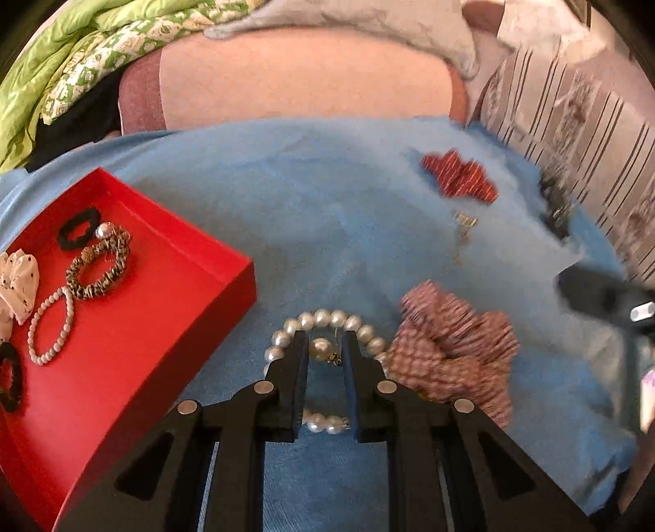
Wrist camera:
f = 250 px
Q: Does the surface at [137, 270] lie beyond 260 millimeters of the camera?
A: no
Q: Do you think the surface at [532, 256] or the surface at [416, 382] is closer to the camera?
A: Looks like the surface at [416, 382].
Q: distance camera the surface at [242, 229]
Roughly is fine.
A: 180 millimeters.
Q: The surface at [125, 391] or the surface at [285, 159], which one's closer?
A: The surface at [125, 391] is closest.
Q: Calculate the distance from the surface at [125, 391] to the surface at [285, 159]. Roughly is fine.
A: Close to 255 millimeters.
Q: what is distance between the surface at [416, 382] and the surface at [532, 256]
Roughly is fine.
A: It's about 226 millimeters.
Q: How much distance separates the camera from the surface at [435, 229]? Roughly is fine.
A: 210 millimeters from the camera.
